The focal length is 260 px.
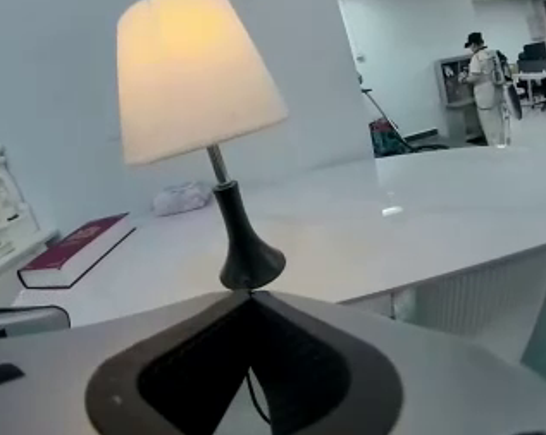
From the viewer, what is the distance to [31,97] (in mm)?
638

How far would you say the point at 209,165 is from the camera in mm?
748

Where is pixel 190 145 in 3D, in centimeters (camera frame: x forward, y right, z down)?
(21.7, -7.4, -6.3)

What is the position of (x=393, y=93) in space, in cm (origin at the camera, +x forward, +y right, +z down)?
(308.9, 165.9, -160.3)

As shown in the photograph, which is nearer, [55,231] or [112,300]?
[112,300]

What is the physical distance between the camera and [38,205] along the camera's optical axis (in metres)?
0.821

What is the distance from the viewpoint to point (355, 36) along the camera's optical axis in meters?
2.818

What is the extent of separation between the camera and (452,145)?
285.4cm

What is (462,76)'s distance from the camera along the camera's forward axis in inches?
111.75

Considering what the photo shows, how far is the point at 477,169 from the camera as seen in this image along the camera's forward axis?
0.456m

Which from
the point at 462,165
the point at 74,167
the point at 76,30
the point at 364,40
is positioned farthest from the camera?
the point at 364,40

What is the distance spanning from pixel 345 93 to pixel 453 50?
144.86 inches

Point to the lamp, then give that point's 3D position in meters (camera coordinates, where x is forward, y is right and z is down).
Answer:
(192,69), at (0.199, -0.071, -0.130)

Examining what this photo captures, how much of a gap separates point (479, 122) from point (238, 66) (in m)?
4.054

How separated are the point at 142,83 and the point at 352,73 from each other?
2.012 feet

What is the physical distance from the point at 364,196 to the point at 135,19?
47.4 cm

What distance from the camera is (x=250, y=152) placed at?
2.408 feet

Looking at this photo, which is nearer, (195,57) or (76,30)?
(195,57)
